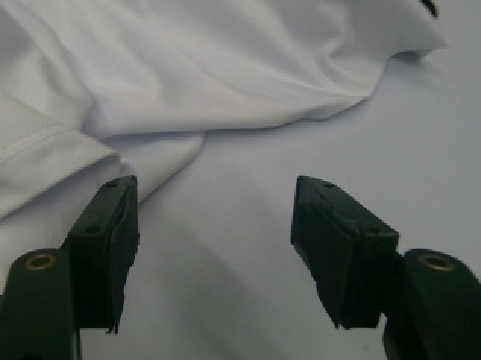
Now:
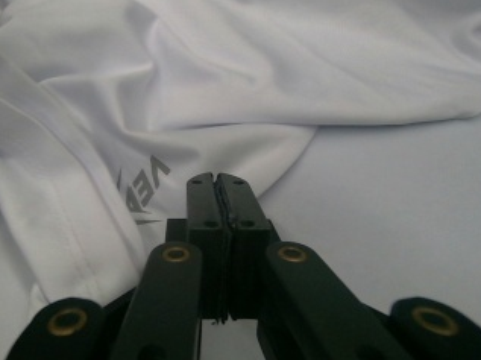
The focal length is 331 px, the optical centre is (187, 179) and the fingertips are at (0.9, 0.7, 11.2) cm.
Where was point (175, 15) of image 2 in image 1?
[73, 33]
